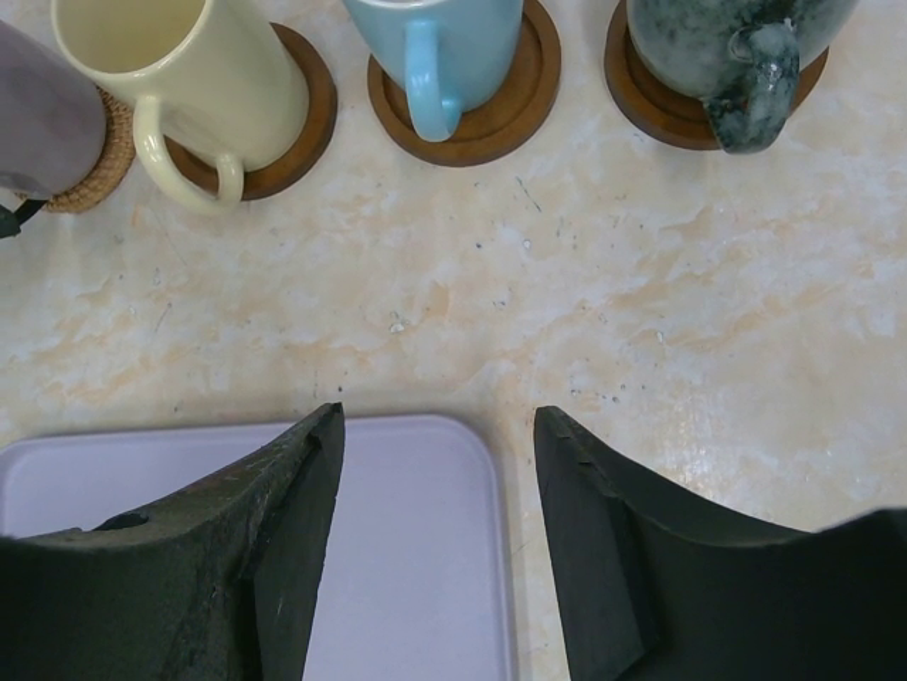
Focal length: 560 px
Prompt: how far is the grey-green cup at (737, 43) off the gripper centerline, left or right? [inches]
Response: Roughly 4.6 in right for the grey-green cup at (737, 43).

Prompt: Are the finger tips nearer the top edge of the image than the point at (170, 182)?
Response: No.

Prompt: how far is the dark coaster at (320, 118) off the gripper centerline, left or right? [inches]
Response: Roughly 2.8 in left for the dark coaster at (320, 118).

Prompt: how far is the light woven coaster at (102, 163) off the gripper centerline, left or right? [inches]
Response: Roughly 8.4 in left for the light woven coaster at (102, 163).

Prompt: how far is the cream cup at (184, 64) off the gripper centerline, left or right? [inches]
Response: Roughly 4.3 in left for the cream cup at (184, 64).

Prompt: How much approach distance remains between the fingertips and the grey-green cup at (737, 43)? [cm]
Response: Something like 15.1 cm.

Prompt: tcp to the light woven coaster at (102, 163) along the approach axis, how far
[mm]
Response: Approx. 226 mm.

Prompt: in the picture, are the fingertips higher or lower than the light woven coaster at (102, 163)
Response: The fingertips are lower in the picture.

